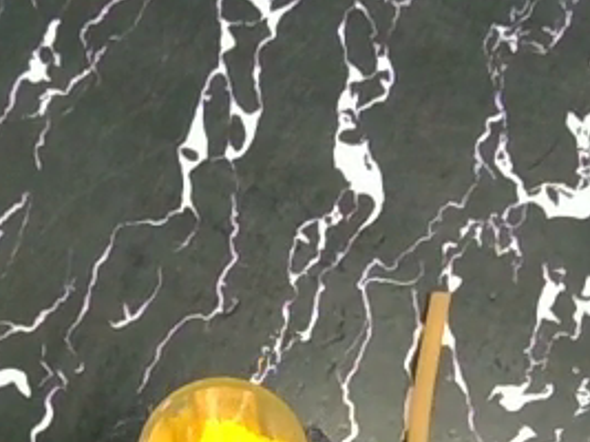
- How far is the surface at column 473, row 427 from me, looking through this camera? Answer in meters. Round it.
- 0.35 meters
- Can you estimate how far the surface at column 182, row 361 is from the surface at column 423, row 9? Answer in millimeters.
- 168 millimeters
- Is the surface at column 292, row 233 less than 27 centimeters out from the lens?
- No
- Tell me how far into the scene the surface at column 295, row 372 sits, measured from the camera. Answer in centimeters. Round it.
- 35 centimeters
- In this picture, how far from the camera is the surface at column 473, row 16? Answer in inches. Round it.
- 15 inches
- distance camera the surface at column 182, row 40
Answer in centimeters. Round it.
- 38 centimeters
